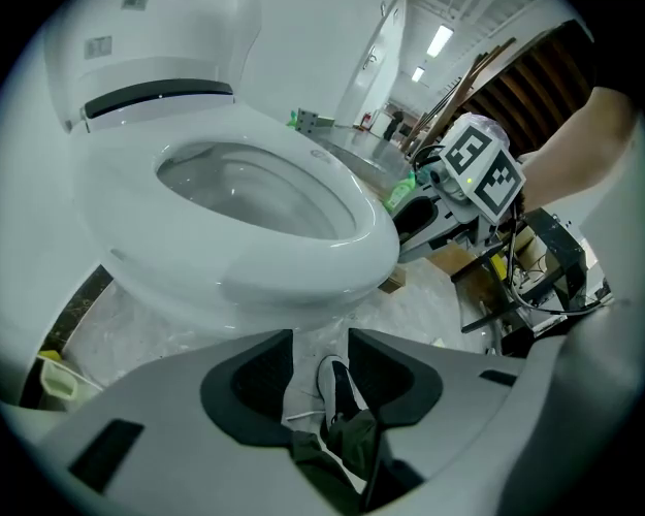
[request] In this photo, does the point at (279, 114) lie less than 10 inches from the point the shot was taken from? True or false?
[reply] false
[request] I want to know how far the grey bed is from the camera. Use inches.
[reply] There isn't a grey bed in this view.
